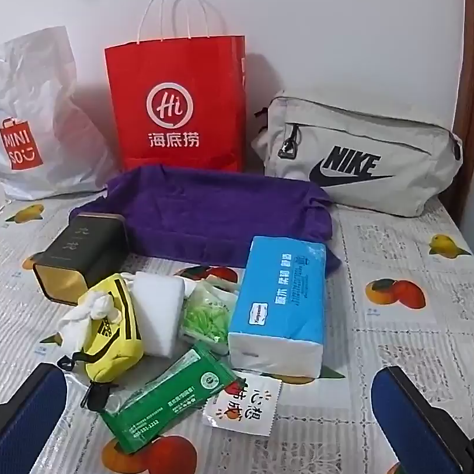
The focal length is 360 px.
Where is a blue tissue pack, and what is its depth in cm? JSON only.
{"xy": [278, 321], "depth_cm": 32.1}
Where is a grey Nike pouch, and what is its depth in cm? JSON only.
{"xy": [379, 155], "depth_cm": 53.6}
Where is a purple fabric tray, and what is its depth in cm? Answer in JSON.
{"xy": [181, 213], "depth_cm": 58.3}
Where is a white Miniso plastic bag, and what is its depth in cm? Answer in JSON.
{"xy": [48, 150], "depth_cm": 56.5}
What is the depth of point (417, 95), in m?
0.621
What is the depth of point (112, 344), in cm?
31.5
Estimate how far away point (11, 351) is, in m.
0.362
